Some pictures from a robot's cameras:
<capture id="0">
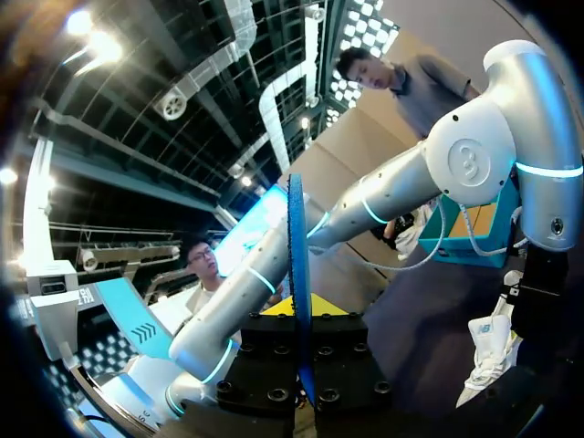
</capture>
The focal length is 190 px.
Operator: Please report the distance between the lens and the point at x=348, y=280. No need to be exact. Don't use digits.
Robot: Seven feet
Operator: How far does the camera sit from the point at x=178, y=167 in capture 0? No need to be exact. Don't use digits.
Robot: Seventeen feet
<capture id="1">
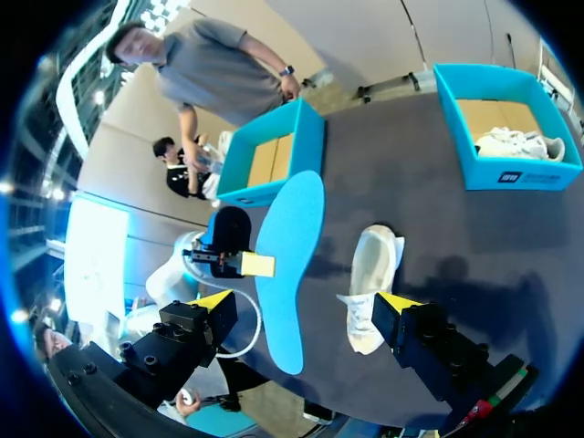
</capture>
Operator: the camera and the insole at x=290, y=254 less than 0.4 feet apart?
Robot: No
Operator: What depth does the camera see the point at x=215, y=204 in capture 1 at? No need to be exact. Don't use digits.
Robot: Five feet
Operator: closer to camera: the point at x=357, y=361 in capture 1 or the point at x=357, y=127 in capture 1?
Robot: The point at x=357, y=361 in capture 1
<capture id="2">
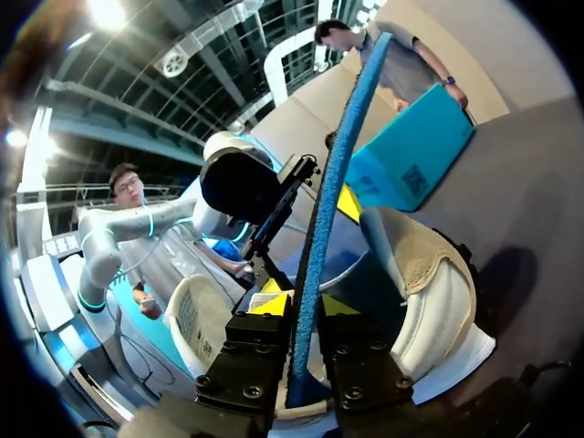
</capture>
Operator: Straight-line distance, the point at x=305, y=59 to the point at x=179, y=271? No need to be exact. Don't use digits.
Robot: Twenty-one feet
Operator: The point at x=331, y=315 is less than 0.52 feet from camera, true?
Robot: Yes
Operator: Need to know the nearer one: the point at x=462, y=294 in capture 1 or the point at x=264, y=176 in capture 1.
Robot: The point at x=462, y=294 in capture 1
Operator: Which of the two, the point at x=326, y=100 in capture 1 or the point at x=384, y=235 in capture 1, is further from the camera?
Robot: The point at x=326, y=100 in capture 1
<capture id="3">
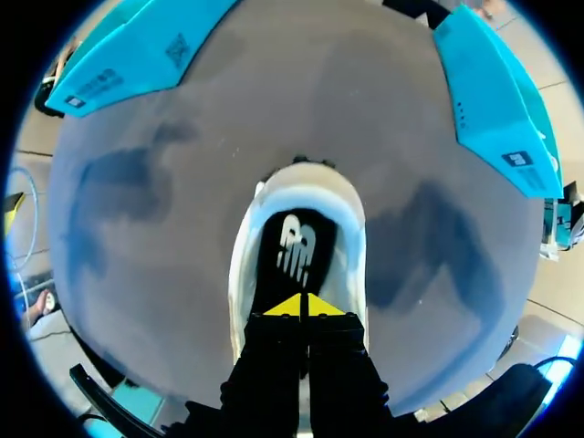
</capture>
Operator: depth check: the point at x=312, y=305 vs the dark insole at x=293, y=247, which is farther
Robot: The dark insole at x=293, y=247
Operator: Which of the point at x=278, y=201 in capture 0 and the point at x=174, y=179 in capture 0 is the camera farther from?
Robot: The point at x=174, y=179 in capture 0
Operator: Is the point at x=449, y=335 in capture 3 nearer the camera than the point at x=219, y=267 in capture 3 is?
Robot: No
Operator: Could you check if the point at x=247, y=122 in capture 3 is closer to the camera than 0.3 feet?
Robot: No
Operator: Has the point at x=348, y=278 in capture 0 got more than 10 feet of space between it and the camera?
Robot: No
